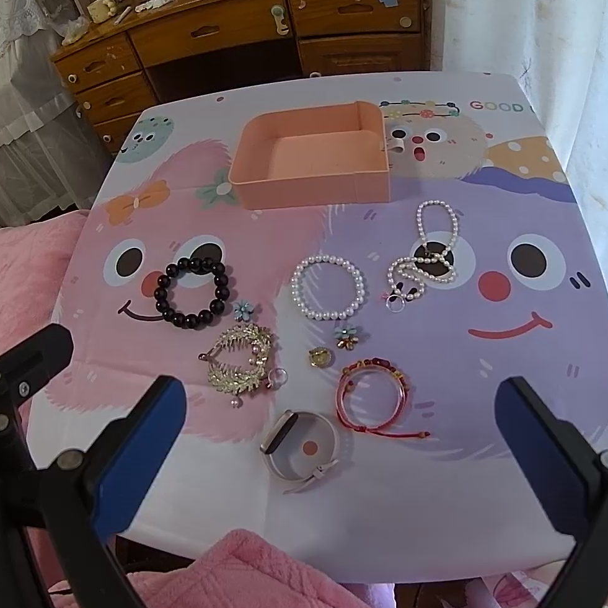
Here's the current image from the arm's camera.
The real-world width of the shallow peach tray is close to 18.7 centimetres.
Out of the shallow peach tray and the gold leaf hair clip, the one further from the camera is the shallow peach tray.
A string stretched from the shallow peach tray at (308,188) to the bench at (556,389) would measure 32.1 centimetres.
